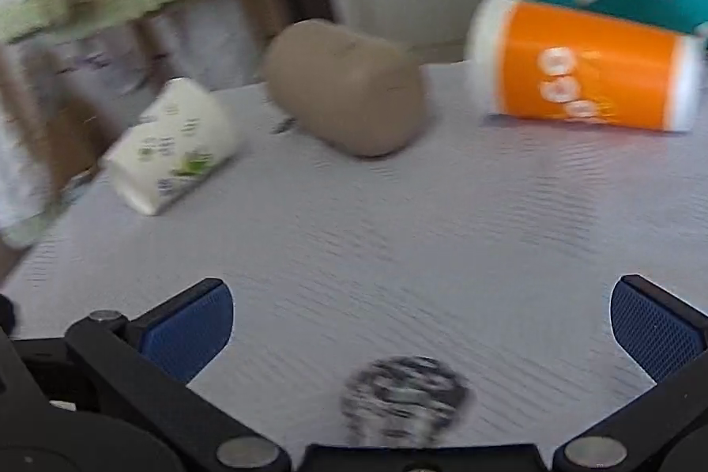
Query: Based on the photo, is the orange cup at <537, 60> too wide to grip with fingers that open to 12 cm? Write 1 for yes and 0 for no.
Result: 0
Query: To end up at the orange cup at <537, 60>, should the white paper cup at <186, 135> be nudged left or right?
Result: right
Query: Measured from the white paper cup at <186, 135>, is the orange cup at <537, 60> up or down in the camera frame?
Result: up
